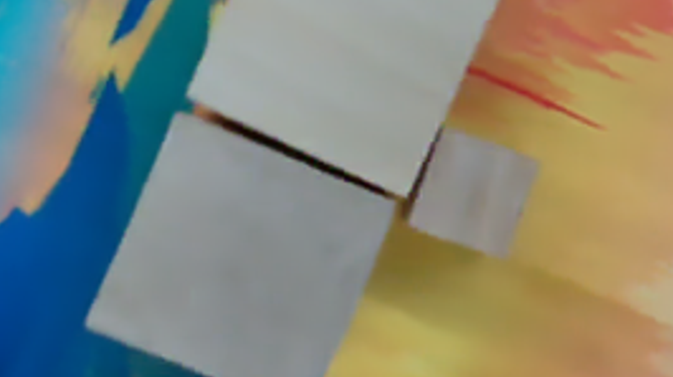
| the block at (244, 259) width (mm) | 59 |
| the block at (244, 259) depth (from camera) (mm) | 281 |
